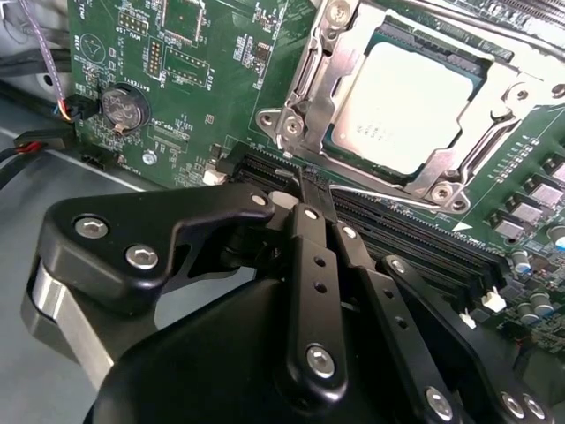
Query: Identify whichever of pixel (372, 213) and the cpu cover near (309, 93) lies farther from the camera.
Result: I'd go with pixel (372, 213).
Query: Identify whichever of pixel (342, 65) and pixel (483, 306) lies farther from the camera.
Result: I'd go with pixel (483, 306).
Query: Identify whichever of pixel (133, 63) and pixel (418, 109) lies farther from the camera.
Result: I'd go with pixel (133, 63).
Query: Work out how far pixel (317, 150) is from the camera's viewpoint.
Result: Looks like 15.0 cm.
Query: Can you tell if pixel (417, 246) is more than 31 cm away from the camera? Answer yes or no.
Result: No
